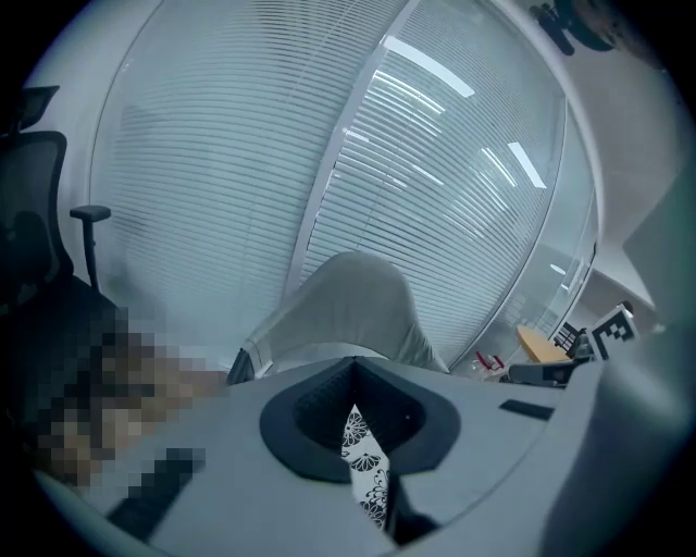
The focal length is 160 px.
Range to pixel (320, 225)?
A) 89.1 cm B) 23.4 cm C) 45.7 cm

C

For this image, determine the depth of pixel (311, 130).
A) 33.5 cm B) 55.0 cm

A

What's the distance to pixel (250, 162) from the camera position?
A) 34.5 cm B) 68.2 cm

A

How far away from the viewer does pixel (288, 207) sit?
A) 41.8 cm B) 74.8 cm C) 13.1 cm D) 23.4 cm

A

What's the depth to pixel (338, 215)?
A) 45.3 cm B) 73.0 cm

A

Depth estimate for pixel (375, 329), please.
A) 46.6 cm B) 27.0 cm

A

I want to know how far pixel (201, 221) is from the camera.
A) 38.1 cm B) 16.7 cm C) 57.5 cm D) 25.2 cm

A

